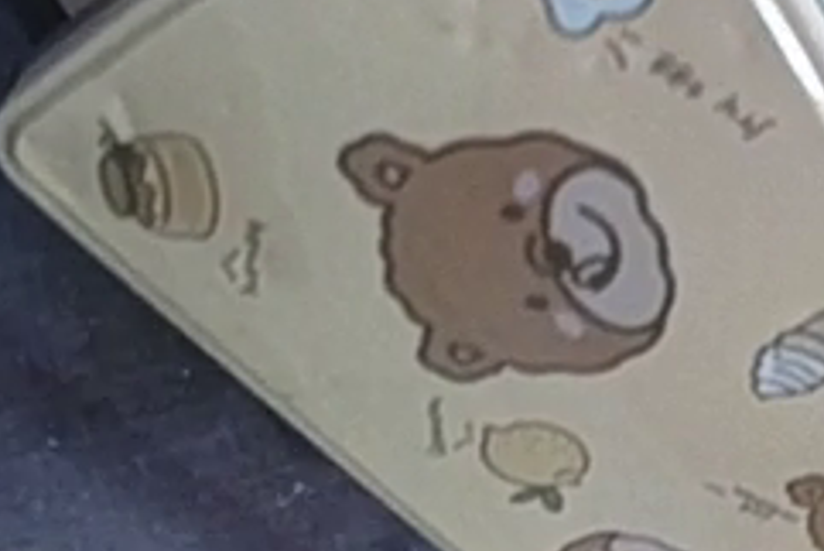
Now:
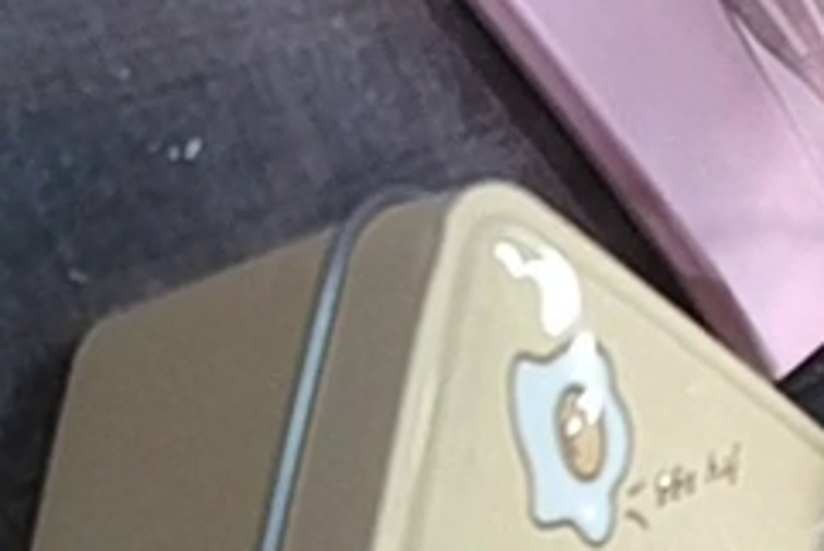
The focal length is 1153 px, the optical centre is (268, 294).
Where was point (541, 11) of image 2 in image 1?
out of view
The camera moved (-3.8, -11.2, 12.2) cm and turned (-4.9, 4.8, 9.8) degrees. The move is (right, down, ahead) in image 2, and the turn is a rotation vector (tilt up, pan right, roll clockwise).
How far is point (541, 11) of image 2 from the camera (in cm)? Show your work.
Match in image 1: out of view, so can't triangulate
Depth ≈ 23.3 cm
